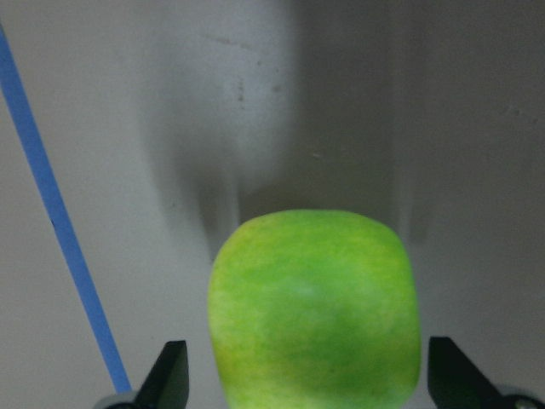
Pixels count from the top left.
In this image, how far are the gripper's fingertips from the apple at pixel [312, 308]?
a. 0.030 m
b. 0.016 m
c. 0.058 m
c
